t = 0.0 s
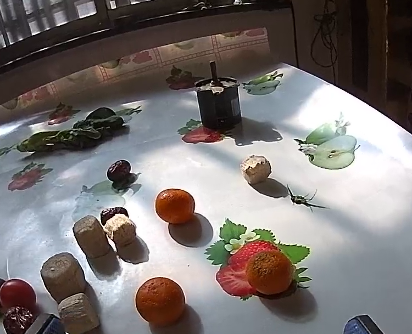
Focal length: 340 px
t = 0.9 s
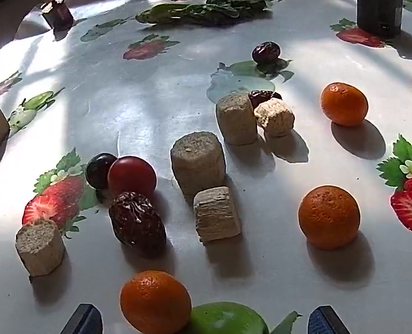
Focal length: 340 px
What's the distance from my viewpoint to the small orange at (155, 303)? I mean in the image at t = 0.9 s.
13.5 cm
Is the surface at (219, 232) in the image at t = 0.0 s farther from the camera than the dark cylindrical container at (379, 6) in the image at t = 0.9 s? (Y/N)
N
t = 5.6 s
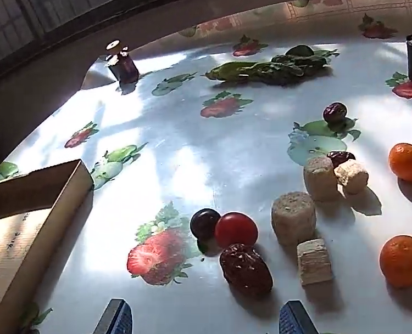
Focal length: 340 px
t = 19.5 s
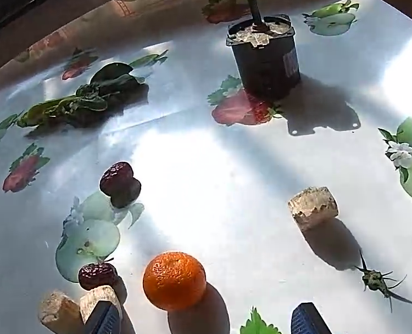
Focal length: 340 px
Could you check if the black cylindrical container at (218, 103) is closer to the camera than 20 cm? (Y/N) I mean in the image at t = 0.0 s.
N
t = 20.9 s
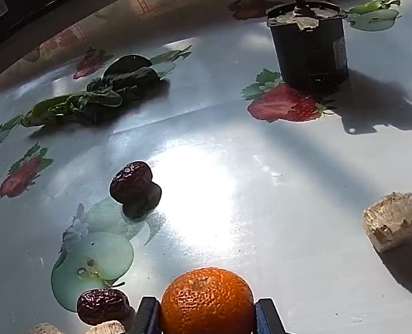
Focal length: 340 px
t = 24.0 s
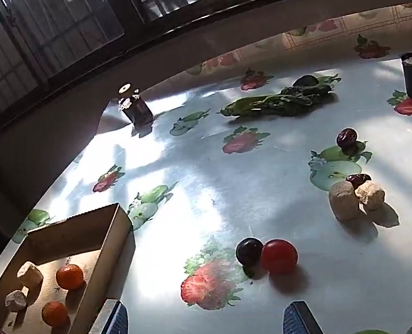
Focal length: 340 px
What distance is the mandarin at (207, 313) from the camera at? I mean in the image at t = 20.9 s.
10.2 cm
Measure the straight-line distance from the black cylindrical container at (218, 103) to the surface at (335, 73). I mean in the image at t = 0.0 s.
124.2 cm
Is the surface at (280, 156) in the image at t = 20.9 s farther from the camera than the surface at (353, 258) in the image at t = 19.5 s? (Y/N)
Y
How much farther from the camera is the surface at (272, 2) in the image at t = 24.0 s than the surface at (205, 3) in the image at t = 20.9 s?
74.3 cm
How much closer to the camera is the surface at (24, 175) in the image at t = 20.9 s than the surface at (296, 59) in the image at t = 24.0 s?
38.8 cm
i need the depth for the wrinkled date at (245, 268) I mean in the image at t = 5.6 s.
21.1 cm
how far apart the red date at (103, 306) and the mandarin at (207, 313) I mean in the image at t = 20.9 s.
7.0 cm
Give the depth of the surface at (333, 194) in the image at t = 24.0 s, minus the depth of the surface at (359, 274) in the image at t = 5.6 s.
9.3 cm
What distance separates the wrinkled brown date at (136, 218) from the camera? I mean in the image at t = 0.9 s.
18.0 cm
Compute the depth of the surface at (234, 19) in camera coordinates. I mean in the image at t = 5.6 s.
69.6 cm
